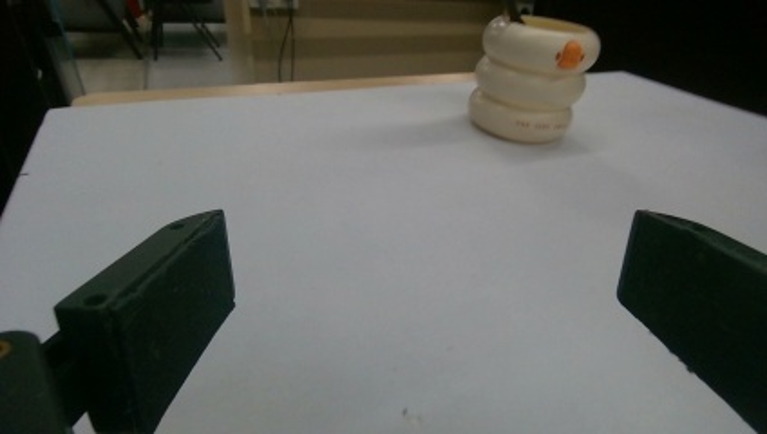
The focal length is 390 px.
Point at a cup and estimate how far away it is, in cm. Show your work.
Position in the image: (541, 51)
Opposite edges: (476, 67), (584, 90)
Size in pixels = √((584 - 476)² + (90 - 67)²) = 110 px
True size ≈ 10.0 cm
Depth = focal length × true size / size in pixels = 390 × 10.0 / 110 = 35.5 cm
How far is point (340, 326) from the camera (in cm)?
18.1
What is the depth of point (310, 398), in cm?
15.1
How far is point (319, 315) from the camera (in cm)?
18.5
